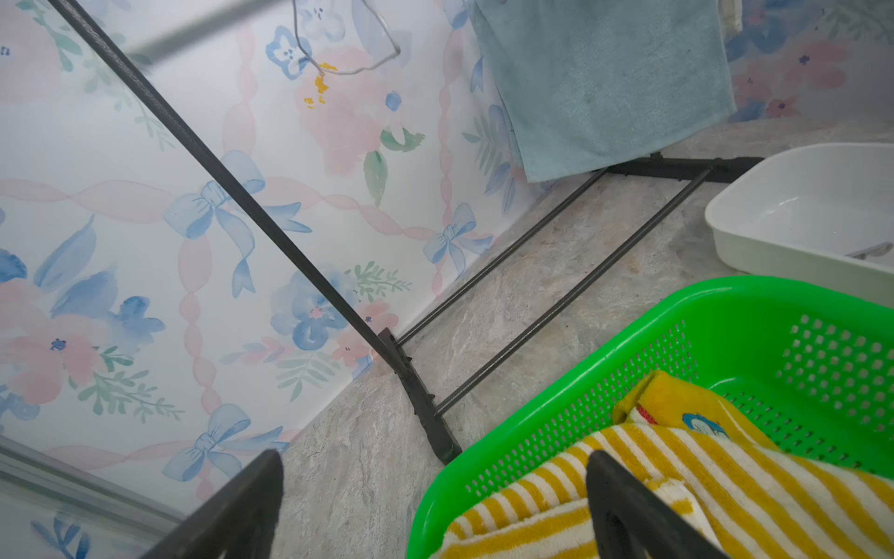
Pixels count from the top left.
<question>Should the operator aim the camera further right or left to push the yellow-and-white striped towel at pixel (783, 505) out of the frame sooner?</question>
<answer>left</answer>
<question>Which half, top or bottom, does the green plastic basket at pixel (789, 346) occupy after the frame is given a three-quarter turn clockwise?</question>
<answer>top</answer>
